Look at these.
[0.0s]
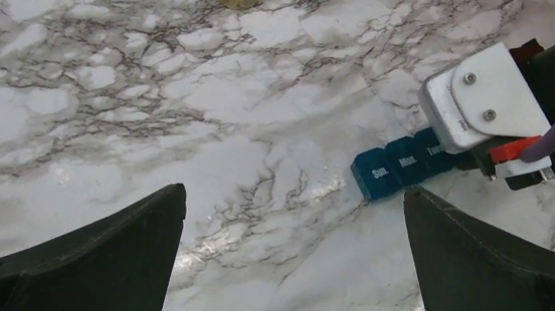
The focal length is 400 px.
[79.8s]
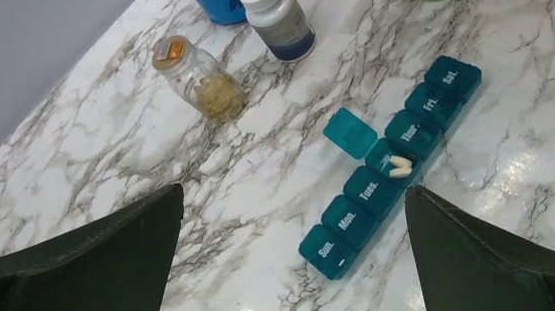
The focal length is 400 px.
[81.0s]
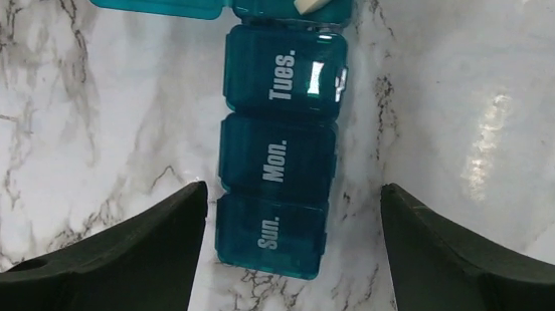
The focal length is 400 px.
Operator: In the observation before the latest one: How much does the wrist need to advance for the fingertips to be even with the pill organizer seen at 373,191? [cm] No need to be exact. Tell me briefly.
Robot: I'd say 9 centimetres.
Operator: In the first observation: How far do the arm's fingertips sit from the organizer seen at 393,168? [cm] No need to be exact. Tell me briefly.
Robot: It measures 19 centimetres.
